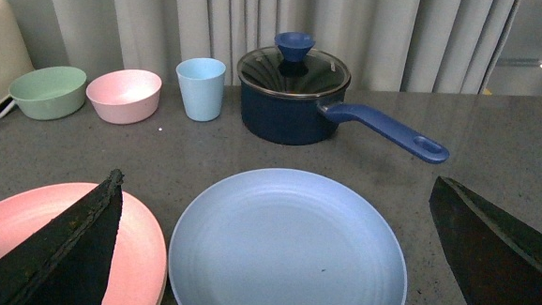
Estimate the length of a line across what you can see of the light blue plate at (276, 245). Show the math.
Actual span ≈ 21.9 cm
Opposite edges: (170, 246), (398, 246)
Span in the image = 398 - 170 = 228 px
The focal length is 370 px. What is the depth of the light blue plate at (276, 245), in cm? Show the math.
Depth = focal length × actual span / span in the image = 370 × 21.9 / 228 = 35.5 cm
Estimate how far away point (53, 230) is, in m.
0.076
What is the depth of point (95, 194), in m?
0.088
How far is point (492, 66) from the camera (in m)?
0.668
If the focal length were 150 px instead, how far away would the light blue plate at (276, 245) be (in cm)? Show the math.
Depth = focal length × actual span / span in the image = 150 × 21.9 / 228 = 14.4 cm
